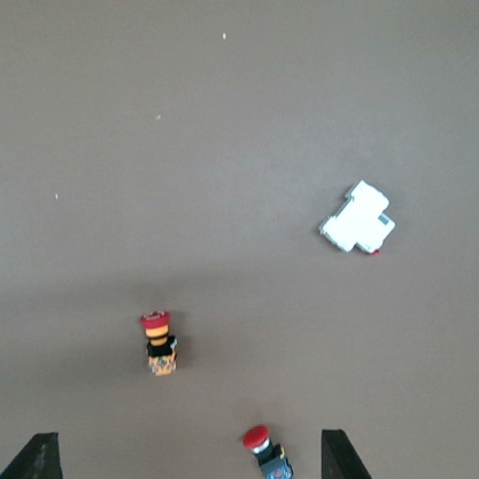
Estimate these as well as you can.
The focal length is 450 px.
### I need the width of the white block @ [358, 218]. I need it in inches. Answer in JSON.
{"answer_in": 2.6}

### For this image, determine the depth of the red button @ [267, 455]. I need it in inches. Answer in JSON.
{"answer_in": 23.0}

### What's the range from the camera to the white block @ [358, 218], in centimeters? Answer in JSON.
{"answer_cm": 53.0}

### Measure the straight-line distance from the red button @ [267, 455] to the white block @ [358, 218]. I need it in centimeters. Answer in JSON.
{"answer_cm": 32.6}

